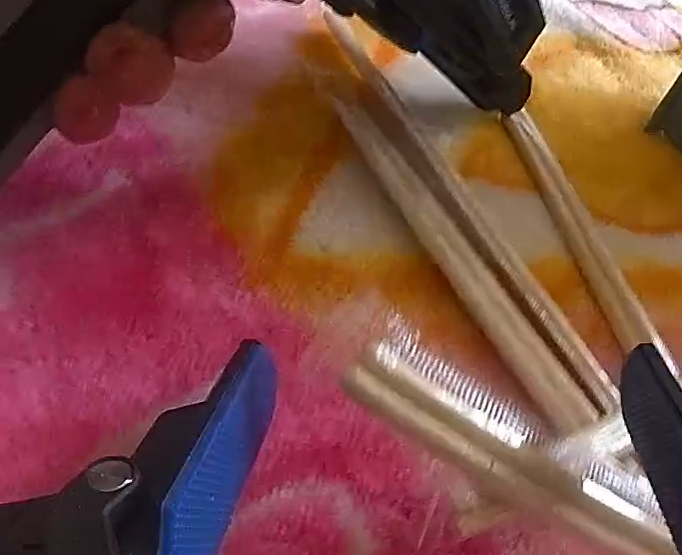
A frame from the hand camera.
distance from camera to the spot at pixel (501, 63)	156 millimeters.
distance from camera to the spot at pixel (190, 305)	147 millimeters.
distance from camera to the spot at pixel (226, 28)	133 millimeters.
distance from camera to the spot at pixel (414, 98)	216 millimeters.
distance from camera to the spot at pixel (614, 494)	134 millimeters.
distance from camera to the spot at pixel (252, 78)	202 millimeters.
